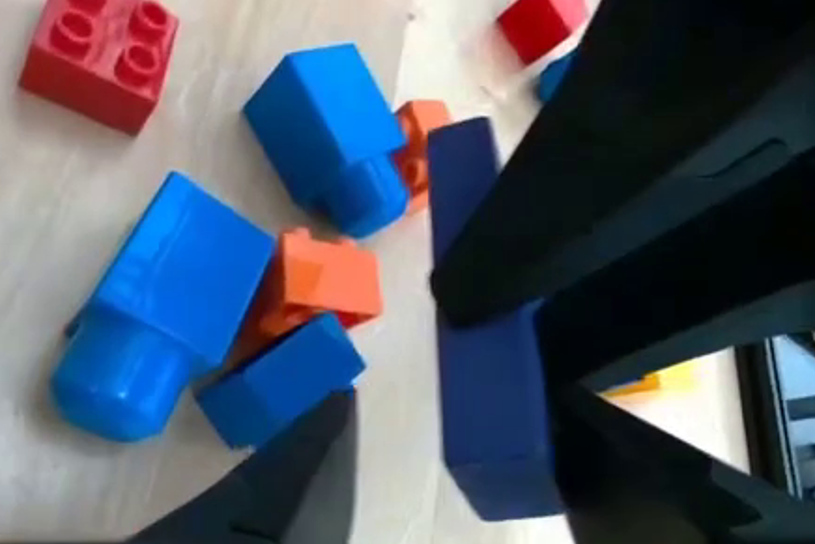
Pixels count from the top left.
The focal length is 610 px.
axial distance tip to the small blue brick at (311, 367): 42 millimeters.
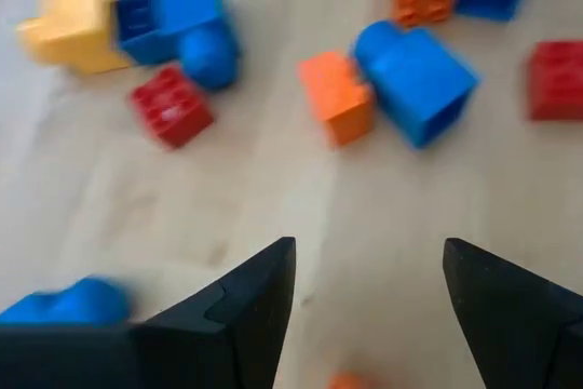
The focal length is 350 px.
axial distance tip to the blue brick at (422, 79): 64 millimeters.
